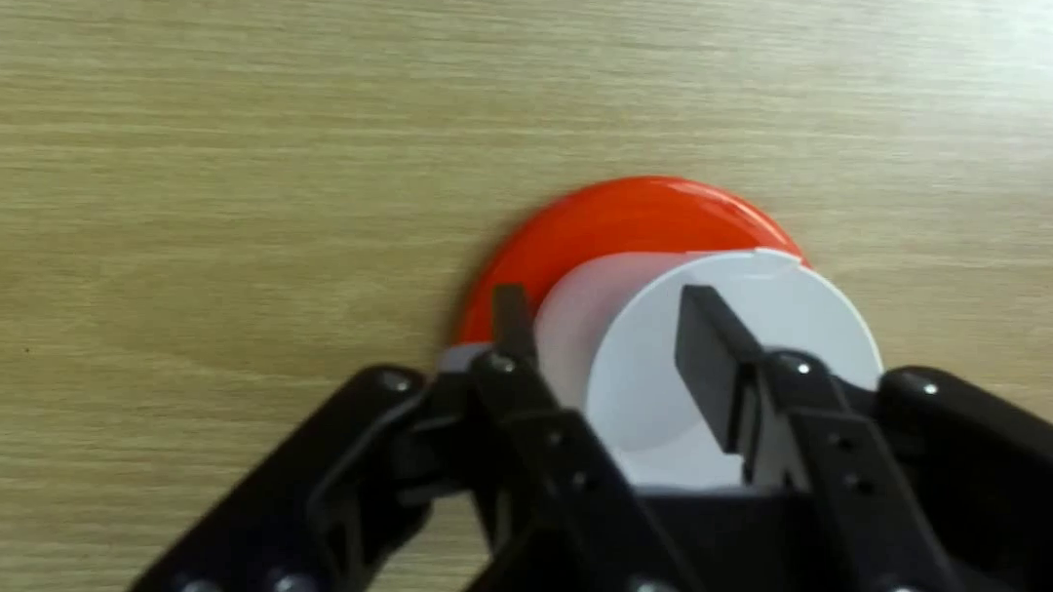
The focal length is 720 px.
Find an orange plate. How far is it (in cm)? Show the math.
Location: (647, 214)
Edges: (477, 280), (752, 206)
Span in the image = √((752 − 477)² + (280 − 206)²) = 285 px
Actual span ≈ 10.0 cm
Depth = focal length × actual span / span in the image = 720 × 10.0 / 285 = 25.3 cm
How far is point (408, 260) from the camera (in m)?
0.244
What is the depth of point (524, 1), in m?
0.247
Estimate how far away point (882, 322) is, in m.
0.270
